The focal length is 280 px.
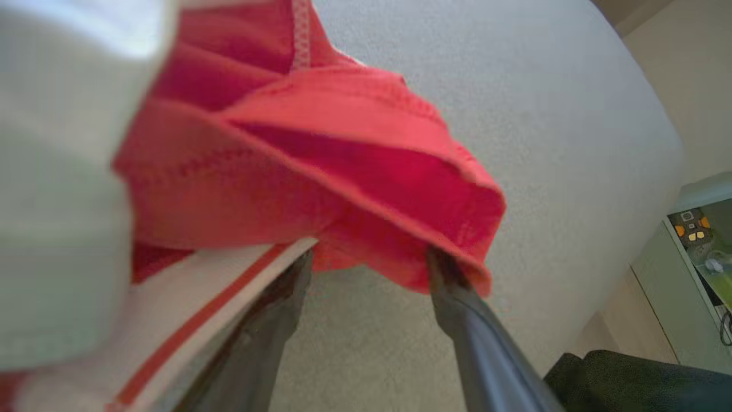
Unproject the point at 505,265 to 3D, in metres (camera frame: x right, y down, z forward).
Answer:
(0.115, 0.049, 0.231)

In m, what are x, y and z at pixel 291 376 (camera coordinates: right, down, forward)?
(-0.040, 0.094, 0.155)

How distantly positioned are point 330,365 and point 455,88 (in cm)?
25.5

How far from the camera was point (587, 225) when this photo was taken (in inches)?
11.47

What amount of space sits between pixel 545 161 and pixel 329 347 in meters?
0.278

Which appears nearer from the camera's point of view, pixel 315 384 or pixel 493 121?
pixel 315 384

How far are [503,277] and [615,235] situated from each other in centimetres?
18.8

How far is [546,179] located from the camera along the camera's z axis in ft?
0.935

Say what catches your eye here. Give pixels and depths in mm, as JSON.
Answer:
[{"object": "grey fabric seat", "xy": [514, 114], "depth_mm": 299}]

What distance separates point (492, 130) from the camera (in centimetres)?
27.6

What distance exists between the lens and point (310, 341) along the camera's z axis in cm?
16.3

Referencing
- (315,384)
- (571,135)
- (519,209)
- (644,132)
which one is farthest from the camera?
(644,132)

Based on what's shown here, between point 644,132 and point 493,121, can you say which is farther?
point 644,132

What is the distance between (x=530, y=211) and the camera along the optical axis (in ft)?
0.859

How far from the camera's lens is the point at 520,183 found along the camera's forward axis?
26.7 centimetres

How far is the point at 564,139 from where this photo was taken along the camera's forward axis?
32.0 centimetres

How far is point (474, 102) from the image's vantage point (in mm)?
278

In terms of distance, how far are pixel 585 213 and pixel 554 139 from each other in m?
0.087
